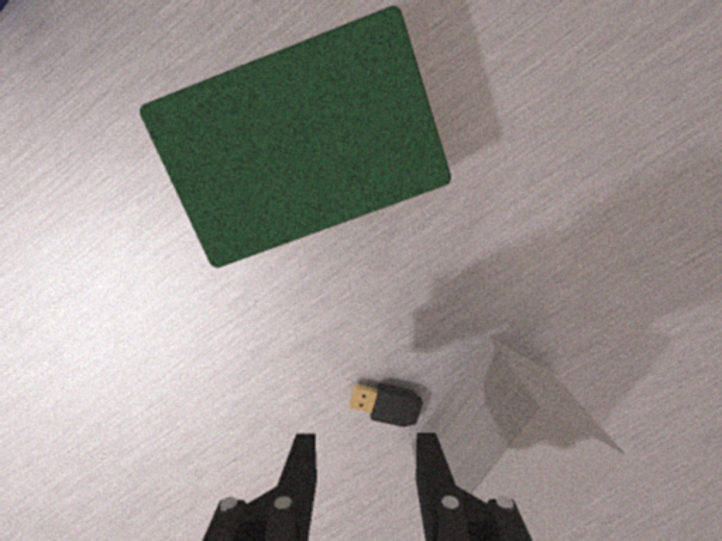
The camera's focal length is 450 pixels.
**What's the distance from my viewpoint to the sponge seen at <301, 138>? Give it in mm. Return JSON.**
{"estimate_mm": 162}

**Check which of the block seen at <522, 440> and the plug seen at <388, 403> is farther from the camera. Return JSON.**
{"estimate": "plug"}

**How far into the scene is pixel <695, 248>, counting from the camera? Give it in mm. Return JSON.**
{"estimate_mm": 216}

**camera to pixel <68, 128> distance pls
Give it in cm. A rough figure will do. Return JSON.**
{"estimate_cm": 20}

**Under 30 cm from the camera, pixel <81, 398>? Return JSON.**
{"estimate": true}

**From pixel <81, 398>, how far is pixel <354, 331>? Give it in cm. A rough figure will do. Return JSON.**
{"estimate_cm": 15}

